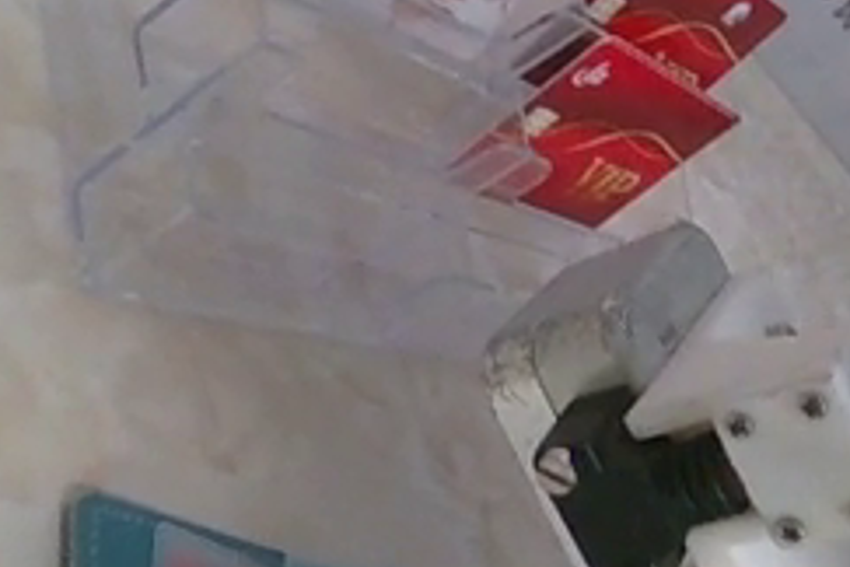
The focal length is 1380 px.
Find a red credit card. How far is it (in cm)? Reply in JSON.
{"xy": [617, 124], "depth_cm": 36.0}
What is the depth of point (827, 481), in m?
0.164
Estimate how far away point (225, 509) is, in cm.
28.0
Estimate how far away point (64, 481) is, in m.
0.247
